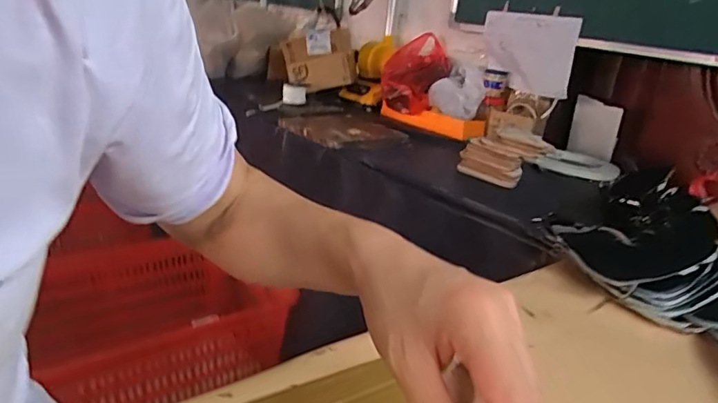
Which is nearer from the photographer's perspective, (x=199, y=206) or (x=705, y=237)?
(x=199, y=206)

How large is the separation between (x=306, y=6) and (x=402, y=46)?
1.915ft

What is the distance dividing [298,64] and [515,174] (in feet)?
3.045

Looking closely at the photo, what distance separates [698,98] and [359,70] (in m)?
1.029

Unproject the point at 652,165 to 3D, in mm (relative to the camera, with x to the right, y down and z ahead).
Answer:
(772, -94, 1373)

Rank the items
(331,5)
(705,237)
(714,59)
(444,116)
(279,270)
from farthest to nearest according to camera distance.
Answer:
(331,5), (444,116), (714,59), (705,237), (279,270)

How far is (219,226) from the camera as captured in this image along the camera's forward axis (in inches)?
15.71

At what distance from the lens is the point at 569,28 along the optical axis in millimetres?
1333

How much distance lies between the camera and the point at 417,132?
56.65 inches

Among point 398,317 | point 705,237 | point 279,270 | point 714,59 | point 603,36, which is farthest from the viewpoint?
point 603,36

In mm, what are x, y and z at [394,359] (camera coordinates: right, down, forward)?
(16, 73, 239)

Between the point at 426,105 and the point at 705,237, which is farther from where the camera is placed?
the point at 426,105

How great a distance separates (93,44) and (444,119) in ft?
4.410

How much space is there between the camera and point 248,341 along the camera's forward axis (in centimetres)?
147.6

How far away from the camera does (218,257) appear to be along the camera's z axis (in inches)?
16.18

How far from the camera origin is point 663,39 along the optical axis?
46.11 inches

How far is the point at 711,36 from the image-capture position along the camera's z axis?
3.522 feet

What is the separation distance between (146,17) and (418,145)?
1.120 metres

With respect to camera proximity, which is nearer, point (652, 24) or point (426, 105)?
point (652, 24)

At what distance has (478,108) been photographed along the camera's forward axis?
1.580m

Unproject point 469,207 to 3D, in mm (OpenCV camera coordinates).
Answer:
(190, 10, 899)

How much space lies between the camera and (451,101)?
1513mm

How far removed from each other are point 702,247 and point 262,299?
1.069m
